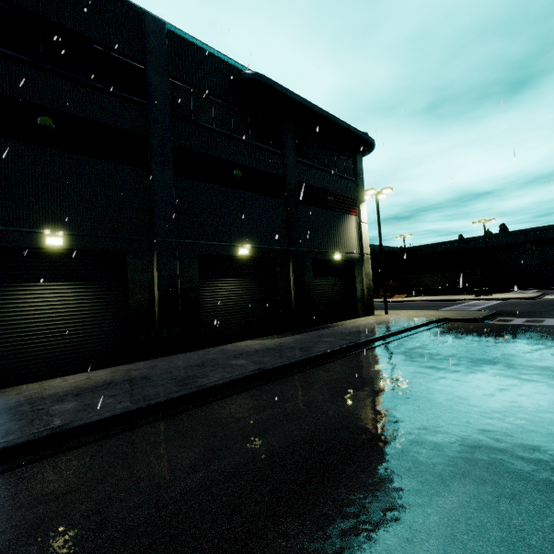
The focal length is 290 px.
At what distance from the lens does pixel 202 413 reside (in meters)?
6.68

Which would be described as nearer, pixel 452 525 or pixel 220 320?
pixel 452 525

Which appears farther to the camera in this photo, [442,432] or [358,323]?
[358,323]

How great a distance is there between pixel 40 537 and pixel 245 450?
269 centimetres

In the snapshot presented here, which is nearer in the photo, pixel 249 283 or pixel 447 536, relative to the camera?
pixel 447 536

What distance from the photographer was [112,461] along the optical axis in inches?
194

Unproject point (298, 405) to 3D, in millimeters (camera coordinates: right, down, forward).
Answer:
(501, 2968, 6776)

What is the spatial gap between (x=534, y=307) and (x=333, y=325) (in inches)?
700

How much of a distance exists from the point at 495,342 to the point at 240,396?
10.7m

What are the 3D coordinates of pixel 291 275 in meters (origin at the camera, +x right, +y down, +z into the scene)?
(0.86, -0.07, 17.70)

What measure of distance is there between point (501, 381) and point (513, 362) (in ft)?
7.48

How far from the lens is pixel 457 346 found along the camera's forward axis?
11662 millimetres

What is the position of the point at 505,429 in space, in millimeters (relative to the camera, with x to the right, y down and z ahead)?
(3978, 2654, 5072)

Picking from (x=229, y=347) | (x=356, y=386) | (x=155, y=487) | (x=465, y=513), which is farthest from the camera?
(x=229, y=347)

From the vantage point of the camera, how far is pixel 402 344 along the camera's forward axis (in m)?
12.7

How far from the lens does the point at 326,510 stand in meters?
3.51

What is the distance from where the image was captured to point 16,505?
3990 millimetres

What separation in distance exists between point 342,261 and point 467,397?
1609cm

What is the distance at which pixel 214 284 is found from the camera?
14.7 m

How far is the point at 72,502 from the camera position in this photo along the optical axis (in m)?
3.98

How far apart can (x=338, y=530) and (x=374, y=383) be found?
16.9 feet

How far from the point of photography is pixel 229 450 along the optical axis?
5.02 m

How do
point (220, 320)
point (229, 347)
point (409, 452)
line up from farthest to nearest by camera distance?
1. point (220, 320)
2. point (229, 347)
3. point (409, 452)
